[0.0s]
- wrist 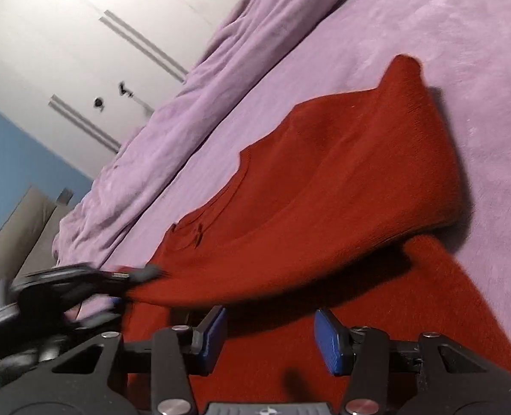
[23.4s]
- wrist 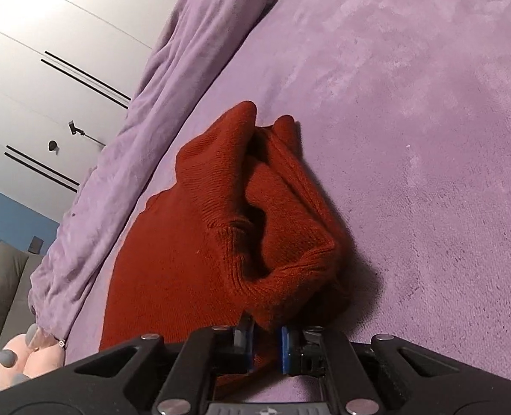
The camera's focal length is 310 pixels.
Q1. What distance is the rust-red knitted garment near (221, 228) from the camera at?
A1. 157 mm

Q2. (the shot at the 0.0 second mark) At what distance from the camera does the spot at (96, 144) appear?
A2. 2431 mm

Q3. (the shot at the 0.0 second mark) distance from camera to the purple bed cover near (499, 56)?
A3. 181 mm

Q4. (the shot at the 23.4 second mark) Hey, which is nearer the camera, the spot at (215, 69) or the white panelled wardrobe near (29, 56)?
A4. The spot at (215, 69)

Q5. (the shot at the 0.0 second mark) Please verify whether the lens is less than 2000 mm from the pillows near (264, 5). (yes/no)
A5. Yes

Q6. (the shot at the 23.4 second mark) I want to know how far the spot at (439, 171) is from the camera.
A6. 133 mm

